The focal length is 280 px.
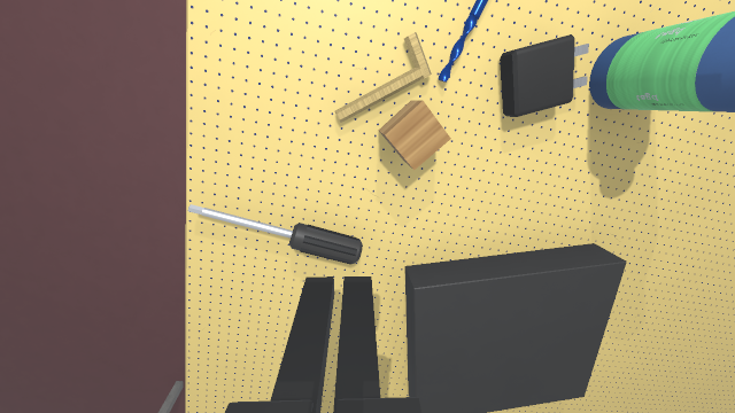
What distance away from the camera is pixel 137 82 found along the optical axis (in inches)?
37.29

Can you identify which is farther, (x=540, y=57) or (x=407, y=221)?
(x=407, y=221)

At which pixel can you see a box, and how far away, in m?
[508,327], 0.258 m

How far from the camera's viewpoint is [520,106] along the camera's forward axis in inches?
7.91

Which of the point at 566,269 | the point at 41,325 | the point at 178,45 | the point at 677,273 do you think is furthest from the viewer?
the point at 41,325

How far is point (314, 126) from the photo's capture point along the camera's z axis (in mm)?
210

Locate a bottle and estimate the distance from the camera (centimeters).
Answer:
(670,68), 16.6 centimeters

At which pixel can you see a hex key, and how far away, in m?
(392,85), 0.198 m

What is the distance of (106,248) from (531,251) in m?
1.529

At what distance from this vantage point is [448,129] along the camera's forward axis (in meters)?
0.222

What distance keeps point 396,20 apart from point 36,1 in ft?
4.348

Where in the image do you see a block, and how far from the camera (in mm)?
[415, 133], 187 mm

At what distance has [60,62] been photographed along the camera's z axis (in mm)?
906

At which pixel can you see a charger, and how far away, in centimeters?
[540, 76], 19.5 centimeters

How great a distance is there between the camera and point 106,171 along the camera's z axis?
103.9 centimetres

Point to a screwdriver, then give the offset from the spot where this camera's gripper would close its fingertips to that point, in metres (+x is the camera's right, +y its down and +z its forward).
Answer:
(300, 236), offset (-0.039, -0.015, 0.077)

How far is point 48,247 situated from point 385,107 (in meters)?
1.611

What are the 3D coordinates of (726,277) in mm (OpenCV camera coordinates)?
(409, 80, 314)

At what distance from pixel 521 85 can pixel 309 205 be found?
184mm

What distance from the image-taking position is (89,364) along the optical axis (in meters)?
1.343

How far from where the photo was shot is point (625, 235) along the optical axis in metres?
0.278

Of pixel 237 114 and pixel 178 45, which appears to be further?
pixel 178 45

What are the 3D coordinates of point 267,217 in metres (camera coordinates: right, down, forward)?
(-0.085, 0.009, 0.232)
